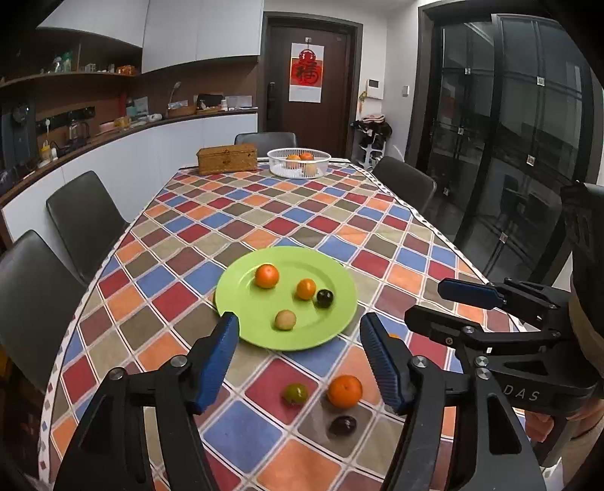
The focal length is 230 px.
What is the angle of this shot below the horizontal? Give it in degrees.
34 deg

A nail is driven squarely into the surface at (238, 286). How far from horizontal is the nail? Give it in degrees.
69 deg

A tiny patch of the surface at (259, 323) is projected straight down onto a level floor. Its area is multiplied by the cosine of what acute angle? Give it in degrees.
18 deg

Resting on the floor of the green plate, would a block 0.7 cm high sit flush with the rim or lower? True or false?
true

